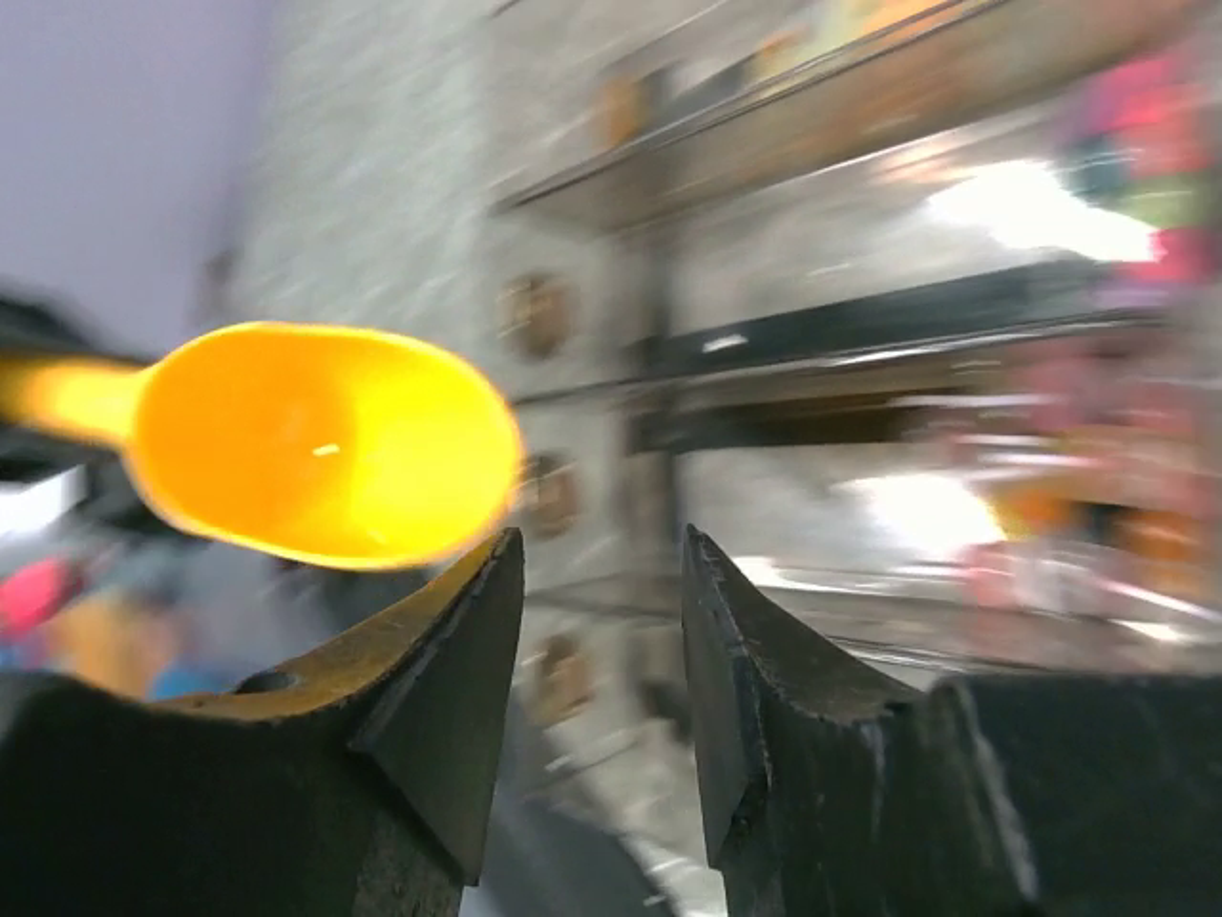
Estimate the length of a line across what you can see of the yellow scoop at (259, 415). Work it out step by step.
Real size ≈ 5.8 cm
Edge pixels: (247, 544), (269, 324)
Size in pixels = √((269 - 247)² + (544 - 324)²) = 221 px
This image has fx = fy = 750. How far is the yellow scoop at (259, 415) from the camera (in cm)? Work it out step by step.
Depth = focal length × real size / size in pixels = 750 × 5.8 / 221 = 19.7 cm
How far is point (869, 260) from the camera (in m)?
0.258
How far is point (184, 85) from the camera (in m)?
0.623
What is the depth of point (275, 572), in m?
0.643
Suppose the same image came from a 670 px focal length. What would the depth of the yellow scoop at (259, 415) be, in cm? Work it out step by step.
Depth = focal length × real size / size in pixels = 670 × 5.8 / 221 = 17.6 cm
